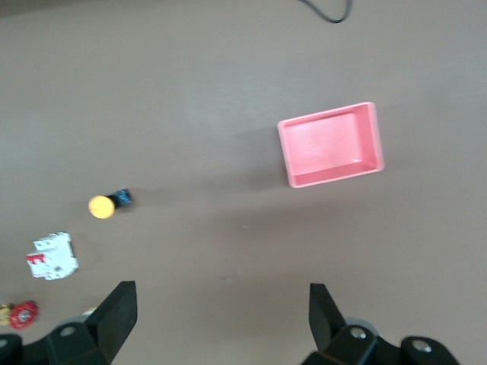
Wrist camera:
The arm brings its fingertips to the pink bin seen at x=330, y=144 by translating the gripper 166 mm right, 86 mm up and 372 mm forward.
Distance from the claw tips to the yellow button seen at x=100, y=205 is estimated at 399 mm.
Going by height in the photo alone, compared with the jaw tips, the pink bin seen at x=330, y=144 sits higher.
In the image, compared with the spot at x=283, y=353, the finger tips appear higher.
